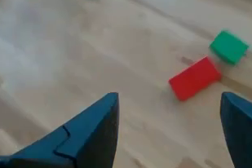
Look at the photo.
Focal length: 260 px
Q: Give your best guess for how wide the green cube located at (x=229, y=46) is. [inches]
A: Close to 1.5 in.
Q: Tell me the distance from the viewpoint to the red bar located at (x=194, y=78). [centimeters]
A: 32.9 cm or so.
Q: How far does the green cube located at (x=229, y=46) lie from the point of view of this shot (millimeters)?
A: It's roughly 321 mm from the lens.
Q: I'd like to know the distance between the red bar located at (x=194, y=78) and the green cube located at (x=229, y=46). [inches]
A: That's roughly 2.3 in.
